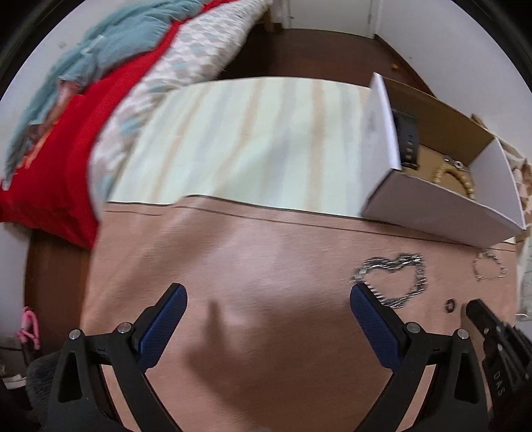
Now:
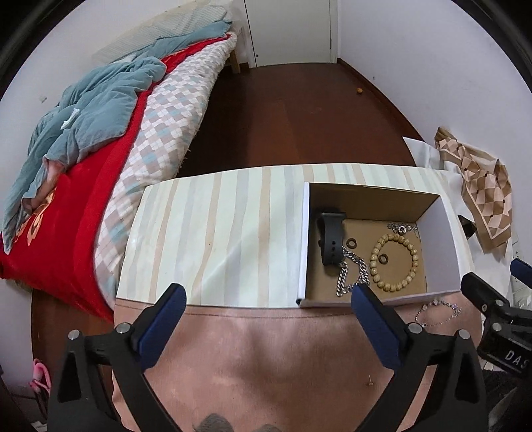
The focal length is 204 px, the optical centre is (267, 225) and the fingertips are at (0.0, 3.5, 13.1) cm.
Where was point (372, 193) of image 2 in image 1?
[440, 111]
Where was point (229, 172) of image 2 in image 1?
[275, 78]
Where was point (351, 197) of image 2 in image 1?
[421, 107]
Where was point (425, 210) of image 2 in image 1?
[480, 152]
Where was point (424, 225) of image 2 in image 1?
[477, 170]
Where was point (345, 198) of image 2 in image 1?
[415, 107]
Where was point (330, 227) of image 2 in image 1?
[405, 124]
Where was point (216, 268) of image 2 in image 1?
[253, 155]
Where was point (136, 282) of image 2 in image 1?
[140, 178]
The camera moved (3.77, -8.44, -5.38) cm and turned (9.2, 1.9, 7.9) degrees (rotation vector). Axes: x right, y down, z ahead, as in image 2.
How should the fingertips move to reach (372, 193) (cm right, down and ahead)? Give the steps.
Match in image 1: (440, 111)
Lens distortion: too large to triangulate
Depth by eye ≈ 20.6 cm
Right of the camera ≈ 11.8 cm
Down from the camera ≈ -3.6 cm
Offset = (right, down, depth) − fingertips = (11.8, -3.6, 20.6) − (0.0, 3.5, 13.1) = (11.8, -7.1, 7.5) cm
Between the fingers? no
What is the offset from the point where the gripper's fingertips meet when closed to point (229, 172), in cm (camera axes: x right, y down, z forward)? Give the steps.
Match in image 1: (275, 78)
Lens distortion: too large to triangulate
Depth by eye ≈ 32.3 cm
Right of the camera ≈ -6.2 cm
Down from the camera ≈ -8.7 cm
Offset = (right, down, depth) − fingertips = (-6.2, -8.7, 32.3) − (0.0, 3.5, 13.1) = (-6.2, -12.2, 19.2) cm
Between the fingers? no
